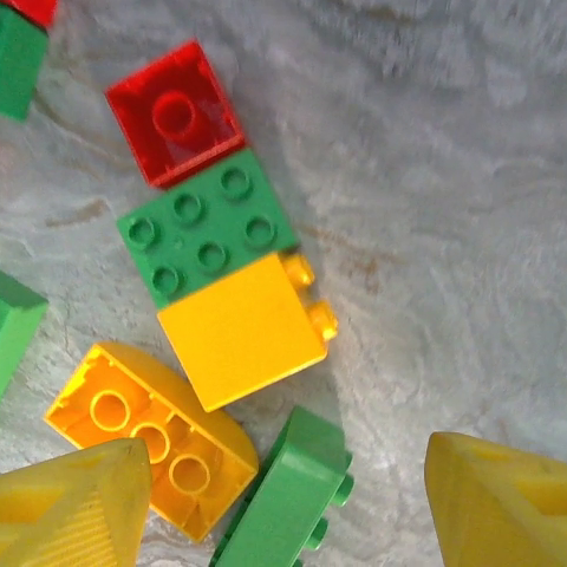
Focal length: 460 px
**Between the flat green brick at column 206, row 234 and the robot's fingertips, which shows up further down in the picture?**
the robot's fingertips

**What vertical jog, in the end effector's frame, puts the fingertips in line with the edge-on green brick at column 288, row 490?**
down by 38 mm

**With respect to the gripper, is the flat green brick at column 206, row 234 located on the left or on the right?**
left

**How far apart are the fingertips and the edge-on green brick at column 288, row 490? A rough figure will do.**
approx. 45 mm

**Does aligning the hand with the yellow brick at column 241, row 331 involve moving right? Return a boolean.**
false

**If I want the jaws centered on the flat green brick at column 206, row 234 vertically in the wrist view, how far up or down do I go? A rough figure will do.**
up by 26 mm

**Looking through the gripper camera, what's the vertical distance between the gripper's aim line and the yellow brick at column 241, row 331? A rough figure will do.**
up by 6 mm

